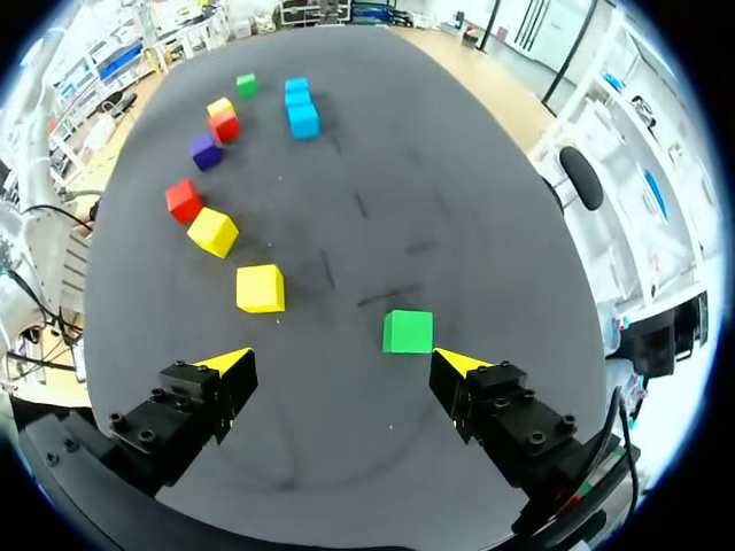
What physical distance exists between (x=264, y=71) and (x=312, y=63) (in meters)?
0.09

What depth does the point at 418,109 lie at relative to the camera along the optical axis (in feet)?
0.96

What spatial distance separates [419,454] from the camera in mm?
153

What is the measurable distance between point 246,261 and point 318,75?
1.135 ft

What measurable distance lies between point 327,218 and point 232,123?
0.603ft

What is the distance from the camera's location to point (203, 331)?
6.95 inches

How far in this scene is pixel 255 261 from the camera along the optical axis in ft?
0.66

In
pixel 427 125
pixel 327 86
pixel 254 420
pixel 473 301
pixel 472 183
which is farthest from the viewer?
pixel 327 86

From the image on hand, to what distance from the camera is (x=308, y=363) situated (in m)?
0.18

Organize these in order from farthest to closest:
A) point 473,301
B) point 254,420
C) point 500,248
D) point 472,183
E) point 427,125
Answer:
point 427,125 → point 472,183 → point 500,248 → point 473,301 → point 254,420

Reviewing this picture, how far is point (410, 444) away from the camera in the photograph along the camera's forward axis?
156 mm

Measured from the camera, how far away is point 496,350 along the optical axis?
7.31 inches

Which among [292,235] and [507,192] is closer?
[292,235]

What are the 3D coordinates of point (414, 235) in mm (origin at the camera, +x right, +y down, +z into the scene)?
(57, -29, 219)

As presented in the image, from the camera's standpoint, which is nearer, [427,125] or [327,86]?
[427,125]

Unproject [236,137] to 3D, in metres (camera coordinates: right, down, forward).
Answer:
(-0.149, -0.168, 0.254)

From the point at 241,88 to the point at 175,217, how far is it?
23.9 centimetres

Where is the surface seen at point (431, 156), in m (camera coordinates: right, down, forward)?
(0.094, -0.132, 0.257)

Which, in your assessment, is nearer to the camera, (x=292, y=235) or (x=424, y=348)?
(x=424, y=348)

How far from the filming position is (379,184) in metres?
0.24

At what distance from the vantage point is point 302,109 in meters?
0.23

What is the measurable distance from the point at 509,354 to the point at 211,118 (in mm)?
427

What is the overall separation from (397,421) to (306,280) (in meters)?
0.14
